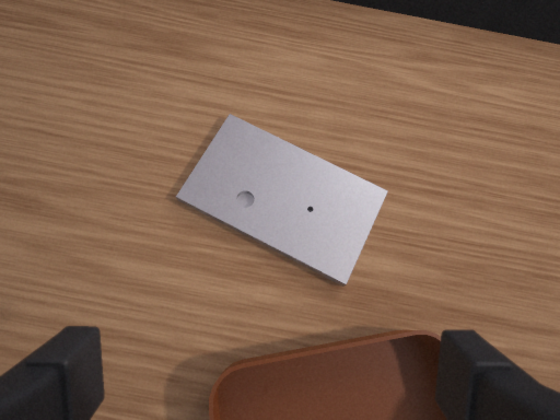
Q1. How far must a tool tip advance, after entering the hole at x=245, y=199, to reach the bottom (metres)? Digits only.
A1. 0.006

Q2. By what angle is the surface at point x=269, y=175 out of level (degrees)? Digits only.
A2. 0

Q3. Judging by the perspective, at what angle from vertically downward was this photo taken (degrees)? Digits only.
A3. 18

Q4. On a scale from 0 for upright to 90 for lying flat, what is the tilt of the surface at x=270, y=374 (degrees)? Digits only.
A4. 90

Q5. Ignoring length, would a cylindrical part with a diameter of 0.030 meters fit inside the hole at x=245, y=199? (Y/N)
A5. N

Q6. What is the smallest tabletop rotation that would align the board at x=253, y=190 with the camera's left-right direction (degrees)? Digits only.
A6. 27

